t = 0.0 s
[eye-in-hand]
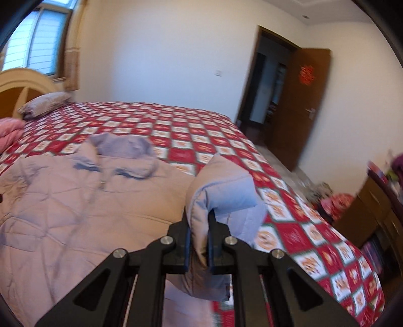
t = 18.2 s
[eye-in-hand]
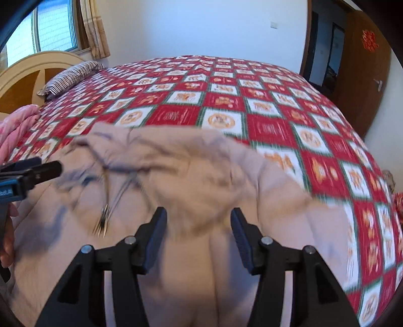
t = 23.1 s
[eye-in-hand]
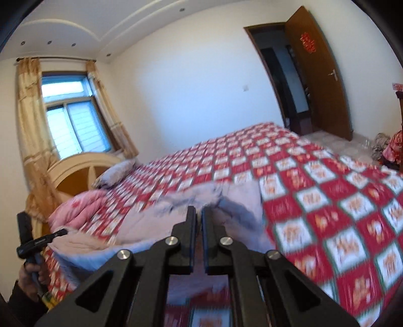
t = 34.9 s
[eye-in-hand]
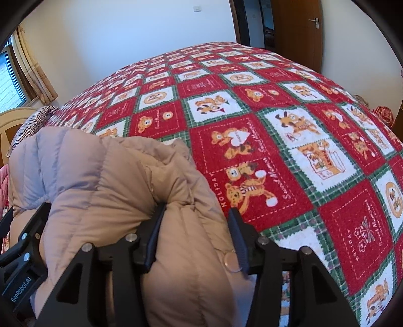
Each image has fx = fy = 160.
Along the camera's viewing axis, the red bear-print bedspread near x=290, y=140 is 158 millimetres out.
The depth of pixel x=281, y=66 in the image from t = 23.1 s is 2785 millimetres.
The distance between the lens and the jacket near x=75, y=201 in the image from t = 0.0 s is 248 millimetres.
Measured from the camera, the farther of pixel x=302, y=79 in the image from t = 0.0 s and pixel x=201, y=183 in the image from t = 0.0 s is pixel x=302, y=79 in the image from t = 0.0 s.
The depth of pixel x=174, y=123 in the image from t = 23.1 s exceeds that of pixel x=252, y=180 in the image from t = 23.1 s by 1787 millimetres.
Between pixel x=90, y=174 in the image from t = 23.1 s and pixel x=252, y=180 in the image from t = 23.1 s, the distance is 1686 millimetres.
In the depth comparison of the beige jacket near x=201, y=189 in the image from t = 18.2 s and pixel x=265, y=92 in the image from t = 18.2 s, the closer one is the beige jacket near x=201, y=189 in the image from t = 18.2 s.
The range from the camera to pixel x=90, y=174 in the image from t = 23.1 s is 1453 millimetres.
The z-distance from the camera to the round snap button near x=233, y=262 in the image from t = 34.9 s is 77 millimetres.
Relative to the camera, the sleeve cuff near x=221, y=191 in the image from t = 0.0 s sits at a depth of 102 millimetres.
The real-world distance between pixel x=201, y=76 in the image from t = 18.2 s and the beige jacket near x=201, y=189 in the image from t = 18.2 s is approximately 487 millimetres.
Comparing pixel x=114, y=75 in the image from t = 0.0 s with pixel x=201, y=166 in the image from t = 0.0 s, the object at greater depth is pixel x=114, y=75 in the image from t = 0.0 s.
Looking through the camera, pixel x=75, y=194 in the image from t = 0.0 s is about 261 millimetres away.
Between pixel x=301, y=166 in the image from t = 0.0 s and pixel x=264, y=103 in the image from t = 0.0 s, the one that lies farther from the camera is pixel x=264, y=103 in the image from t = 0.0 s.
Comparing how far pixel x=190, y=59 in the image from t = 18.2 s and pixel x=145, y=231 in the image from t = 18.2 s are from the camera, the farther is pixel x=190, y=59 in the image from t = 18.2 s.
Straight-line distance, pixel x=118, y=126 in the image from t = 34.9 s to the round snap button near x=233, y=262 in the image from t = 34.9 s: 277 millimetres.
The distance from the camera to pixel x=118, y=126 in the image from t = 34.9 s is 252 millimetres.
